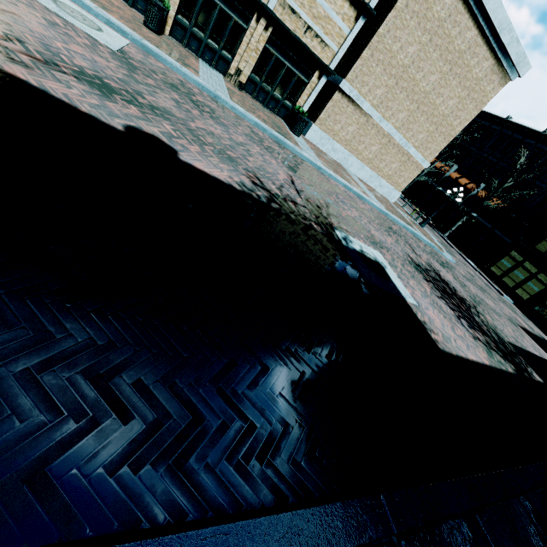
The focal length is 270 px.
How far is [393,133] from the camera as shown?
58.2 feet

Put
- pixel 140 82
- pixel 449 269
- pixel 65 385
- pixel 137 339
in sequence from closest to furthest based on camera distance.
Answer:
pixel 65 385
pixel 137 339
pixel 140 82
pixel 449 269

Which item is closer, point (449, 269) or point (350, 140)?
point (449, 269)

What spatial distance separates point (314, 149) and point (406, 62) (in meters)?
7.06

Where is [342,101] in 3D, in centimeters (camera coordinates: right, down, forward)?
(400, -1002, 1591)

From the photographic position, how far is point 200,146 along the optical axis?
217 inches

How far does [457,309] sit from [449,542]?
8393 mm

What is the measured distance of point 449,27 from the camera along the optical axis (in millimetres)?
14438

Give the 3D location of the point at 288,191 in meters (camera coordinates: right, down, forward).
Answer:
(0.38, -2.08, 6.96)

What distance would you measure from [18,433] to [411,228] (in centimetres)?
1820

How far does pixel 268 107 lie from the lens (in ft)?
50.9

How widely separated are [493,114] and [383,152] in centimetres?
2786

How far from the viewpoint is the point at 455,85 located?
16.5 meters

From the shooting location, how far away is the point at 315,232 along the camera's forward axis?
6.05m

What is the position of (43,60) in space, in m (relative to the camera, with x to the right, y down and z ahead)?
(-3.46, -3.20, 4.11)

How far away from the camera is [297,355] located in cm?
290

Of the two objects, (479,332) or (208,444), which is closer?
(208,444)

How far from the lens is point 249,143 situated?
8.12 metres

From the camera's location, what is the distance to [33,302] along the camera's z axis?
1774 mm

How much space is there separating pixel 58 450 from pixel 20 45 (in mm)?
5647

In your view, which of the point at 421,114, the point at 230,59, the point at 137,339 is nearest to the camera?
the point at 137,339

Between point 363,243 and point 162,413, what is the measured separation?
7.15 m

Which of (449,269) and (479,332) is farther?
(449,269)
